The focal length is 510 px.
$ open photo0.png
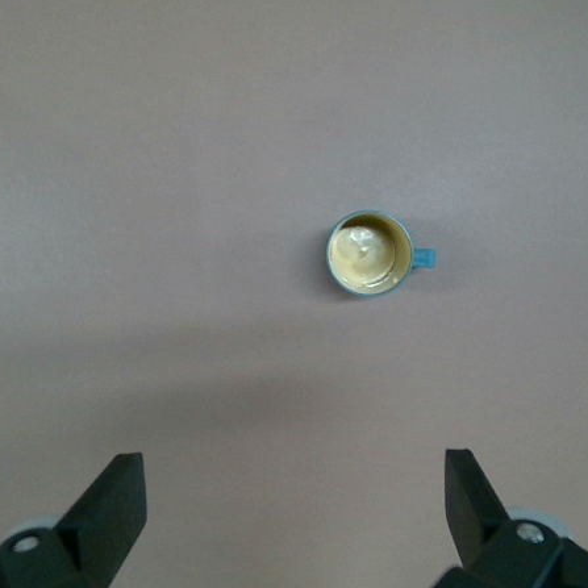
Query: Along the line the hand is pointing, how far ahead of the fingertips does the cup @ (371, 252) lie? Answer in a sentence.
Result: The forward distance from the fingertips along the gripper's pointing direction to the cup @ (371, 252) is 408 millimetres.
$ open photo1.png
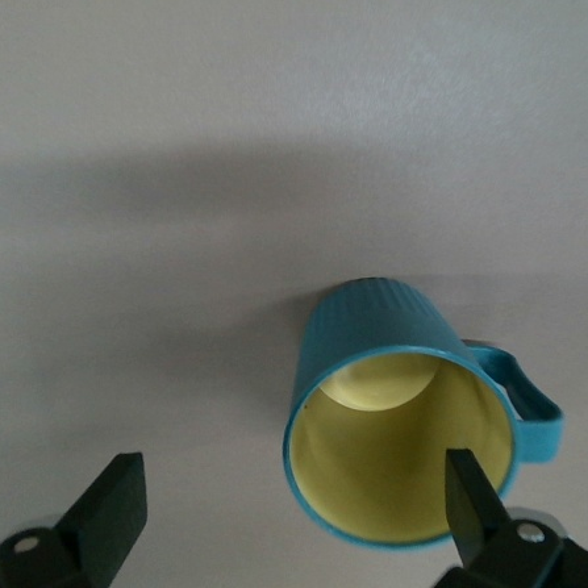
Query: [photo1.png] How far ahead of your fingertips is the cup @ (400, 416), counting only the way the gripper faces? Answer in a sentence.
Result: The approach-axis offset between the TCP and the cup @ (400, 416) is 87 millimetres.
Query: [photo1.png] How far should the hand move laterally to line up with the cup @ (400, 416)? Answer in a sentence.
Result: The lateral move that lines the hand up with the cup @ (400, 416) is 47 millimetres to the right.
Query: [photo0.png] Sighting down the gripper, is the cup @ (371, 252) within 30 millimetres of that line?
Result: No
